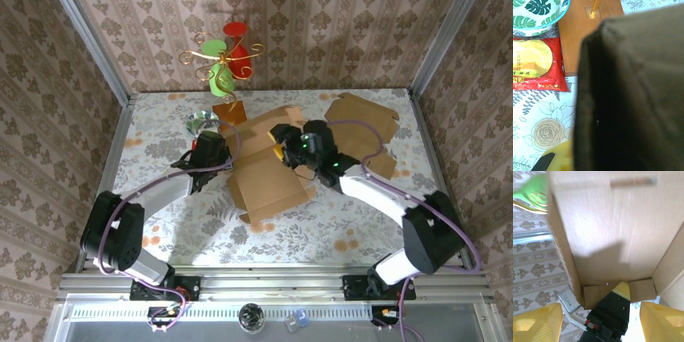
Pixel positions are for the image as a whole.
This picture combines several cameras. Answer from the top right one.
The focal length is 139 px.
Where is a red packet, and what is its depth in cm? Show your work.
Pixel: (523, 64)
Edges: (525, 40), (526, 89)
Apparent span = sqrt((526 - 525)**2 + (89 - 40)**2) = 49 px
Physical span ~ 6.5 cm
Depth = focal length * physical span / apparent span = 139 * 6.5 / 49 = 18.4 cm
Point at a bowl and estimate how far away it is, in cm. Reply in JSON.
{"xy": [527, 14], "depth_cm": 20.9}
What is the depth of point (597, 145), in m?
0.070
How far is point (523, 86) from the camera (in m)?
0.175
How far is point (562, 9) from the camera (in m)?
0.185
